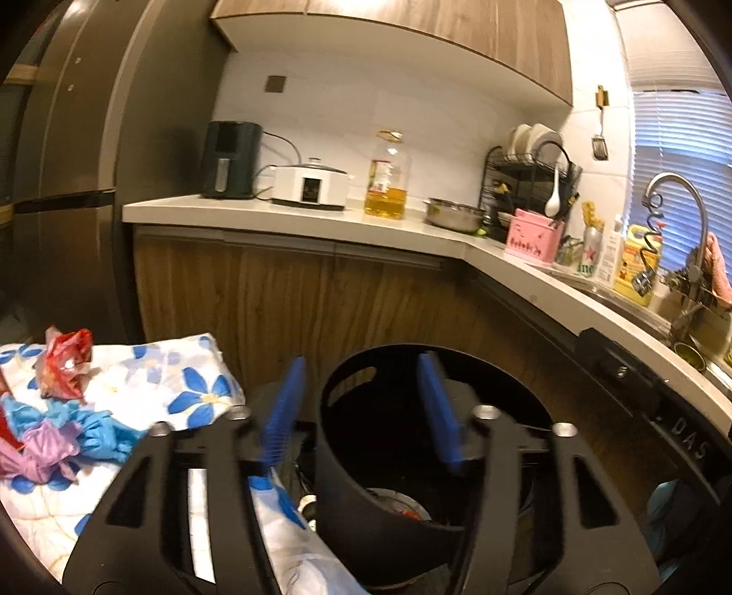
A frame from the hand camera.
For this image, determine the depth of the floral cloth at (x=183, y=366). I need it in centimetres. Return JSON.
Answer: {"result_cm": 29.9}
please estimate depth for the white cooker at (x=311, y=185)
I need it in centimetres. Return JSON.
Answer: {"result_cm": 83.1}
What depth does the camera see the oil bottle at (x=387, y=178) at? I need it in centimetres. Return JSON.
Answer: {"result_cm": 94.2}
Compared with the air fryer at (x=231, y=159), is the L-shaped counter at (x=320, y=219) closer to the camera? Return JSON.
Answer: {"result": true}
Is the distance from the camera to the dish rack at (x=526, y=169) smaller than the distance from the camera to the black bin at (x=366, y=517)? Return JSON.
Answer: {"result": false}
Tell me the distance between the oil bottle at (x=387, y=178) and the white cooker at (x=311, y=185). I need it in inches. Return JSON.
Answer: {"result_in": 11.1}
